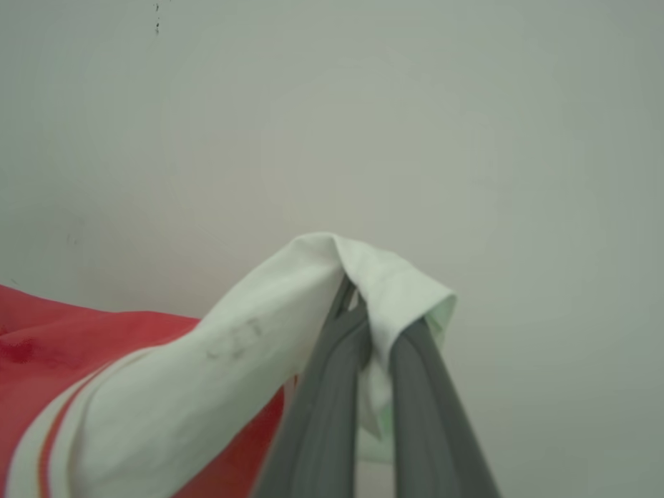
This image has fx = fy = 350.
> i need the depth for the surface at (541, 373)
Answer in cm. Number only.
28.3
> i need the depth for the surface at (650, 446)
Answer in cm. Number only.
26.3
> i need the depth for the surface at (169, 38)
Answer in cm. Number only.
33.6
